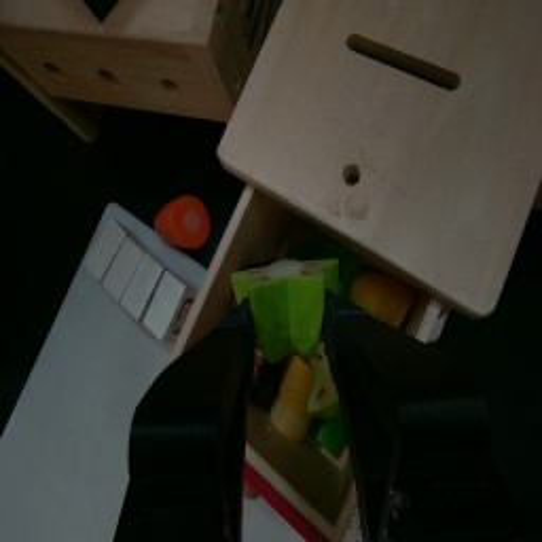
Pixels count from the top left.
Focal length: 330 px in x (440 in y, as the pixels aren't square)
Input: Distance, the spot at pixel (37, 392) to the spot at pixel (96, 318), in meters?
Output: 0.071 m
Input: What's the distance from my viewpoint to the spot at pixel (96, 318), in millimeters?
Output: 283 mm
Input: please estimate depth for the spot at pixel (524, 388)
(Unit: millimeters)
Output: 217 mm
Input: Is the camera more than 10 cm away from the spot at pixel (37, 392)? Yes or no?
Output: yes
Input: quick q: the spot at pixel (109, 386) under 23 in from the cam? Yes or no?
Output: yes
